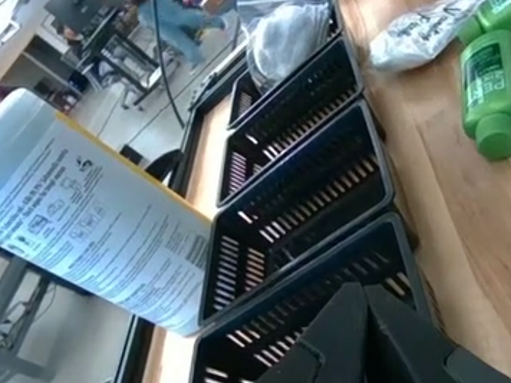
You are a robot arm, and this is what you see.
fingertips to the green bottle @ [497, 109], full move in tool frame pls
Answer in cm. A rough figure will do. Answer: right: 9, then up: 3, then forward: 18
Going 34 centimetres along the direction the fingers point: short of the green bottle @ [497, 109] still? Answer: no
